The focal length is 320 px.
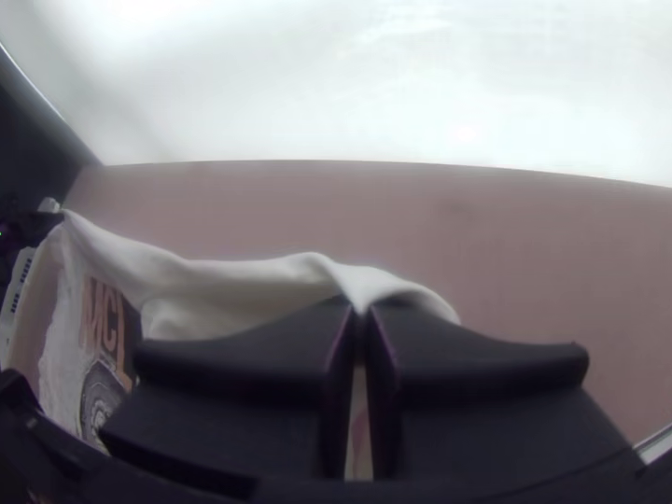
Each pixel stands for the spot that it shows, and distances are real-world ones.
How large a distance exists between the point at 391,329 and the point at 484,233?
169 mm

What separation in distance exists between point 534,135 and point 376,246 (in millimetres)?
252

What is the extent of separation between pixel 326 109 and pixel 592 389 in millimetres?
413

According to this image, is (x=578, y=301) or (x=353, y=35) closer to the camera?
(x=578, y=301)

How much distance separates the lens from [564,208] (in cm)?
18.6

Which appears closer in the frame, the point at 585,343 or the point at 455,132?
the point at 585,343

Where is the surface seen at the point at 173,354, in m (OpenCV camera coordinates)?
(-0.023, 0.015, 0.040)

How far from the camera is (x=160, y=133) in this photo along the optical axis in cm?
58.2

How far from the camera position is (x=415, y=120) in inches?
14.21

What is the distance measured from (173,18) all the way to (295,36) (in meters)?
0.19

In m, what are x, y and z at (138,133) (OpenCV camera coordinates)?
(-0.476, -0.261, 0.619)

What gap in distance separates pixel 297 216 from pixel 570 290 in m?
0.22

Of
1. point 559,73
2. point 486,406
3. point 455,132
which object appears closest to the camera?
point 486,406

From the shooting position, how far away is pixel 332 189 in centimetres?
27.1

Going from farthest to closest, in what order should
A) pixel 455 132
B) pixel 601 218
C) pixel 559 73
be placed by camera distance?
pixel 455 132
pixel 559 73
pixel 601 218

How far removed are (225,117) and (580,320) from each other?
20.94 inches

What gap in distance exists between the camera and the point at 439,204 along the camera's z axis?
22.8cm

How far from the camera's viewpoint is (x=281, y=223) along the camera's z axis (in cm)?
27.7

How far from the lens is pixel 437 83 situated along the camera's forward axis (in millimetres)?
300

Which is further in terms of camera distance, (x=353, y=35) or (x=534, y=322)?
(x=353, y=35)

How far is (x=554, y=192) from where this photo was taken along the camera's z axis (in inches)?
7.61

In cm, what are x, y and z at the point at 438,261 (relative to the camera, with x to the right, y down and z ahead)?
(6.9, 0.8, 21.1)

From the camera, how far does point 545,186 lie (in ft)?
0.65
